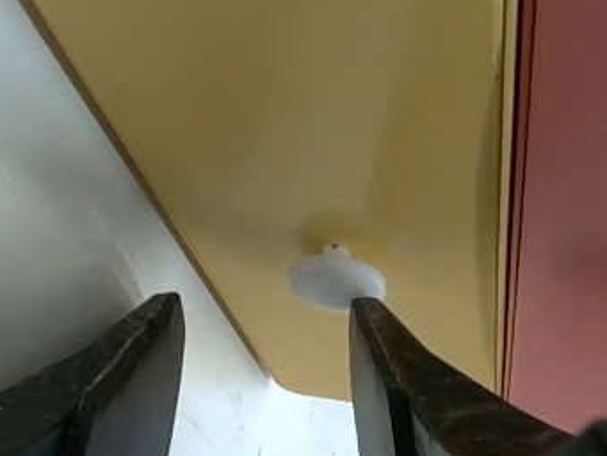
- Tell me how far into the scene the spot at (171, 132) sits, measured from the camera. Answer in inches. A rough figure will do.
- Its depth is about 5 inches.
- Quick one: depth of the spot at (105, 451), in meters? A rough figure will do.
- Its depth is about 0.09 meters.
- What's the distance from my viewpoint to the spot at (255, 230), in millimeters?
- Roughly 150 millimeters from the viewpoint.
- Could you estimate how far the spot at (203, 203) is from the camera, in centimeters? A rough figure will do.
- About 15 centimeters.
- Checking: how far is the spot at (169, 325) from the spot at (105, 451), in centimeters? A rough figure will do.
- The distance is about 5 centimeters.
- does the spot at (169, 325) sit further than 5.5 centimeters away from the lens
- yep
